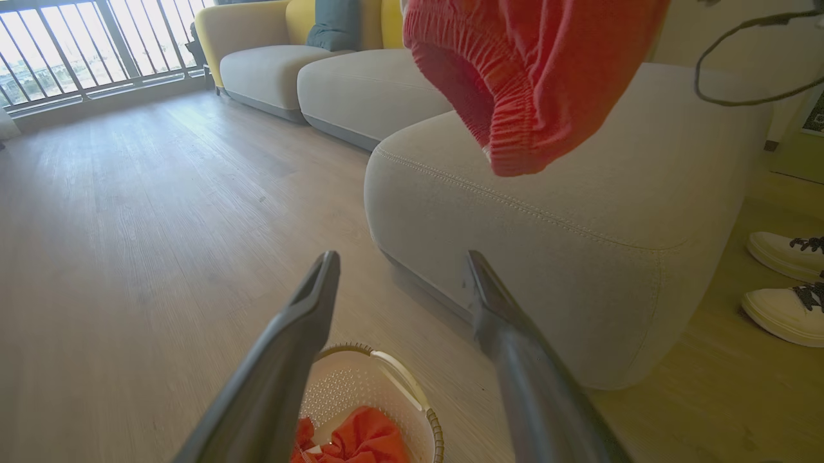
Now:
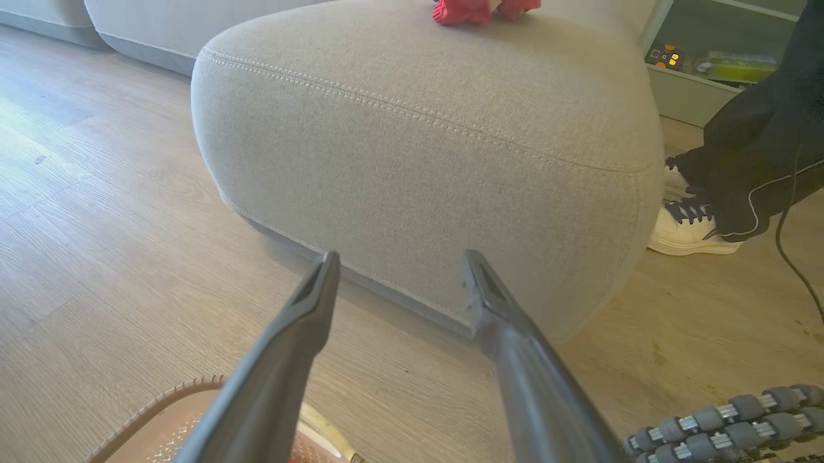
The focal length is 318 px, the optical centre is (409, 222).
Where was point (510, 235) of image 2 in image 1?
[559, 286]
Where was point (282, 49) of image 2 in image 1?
[423, 151]
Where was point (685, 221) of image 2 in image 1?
[815, 308]
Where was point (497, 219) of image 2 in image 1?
[549, 273]
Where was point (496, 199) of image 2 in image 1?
[548, 258]
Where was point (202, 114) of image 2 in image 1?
[371, 185]
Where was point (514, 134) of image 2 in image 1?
[562, 216]
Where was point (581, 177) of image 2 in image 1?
[609, 249]
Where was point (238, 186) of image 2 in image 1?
[384, 231]
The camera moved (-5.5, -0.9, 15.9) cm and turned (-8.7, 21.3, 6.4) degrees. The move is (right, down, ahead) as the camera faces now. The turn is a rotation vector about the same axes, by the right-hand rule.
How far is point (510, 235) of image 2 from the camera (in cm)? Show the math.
In image 1: (559, 286)
Lens distortion: small
With the camera's turn undone = (559, 286) rotated by (8.7, -21.3, -6.4) degrees = (433, 224)
Shift in x = 433 - 510 = -77 px
Pixels from centre = 433 - 409 = 24 px
Depth = (focal length * move right - pixels from centre * move ahead) / shift = (318 * (-5.5) - 24 * 15.9) / (-77) = (-1749 - 381.6) / (-77) = -2130.6 / (-77) = 27.7 cm
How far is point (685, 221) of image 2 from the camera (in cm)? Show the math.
In image 1: (815, 308)
Lens distortion: too large to triangulate
Estimated depth ≈ 66.0 cm
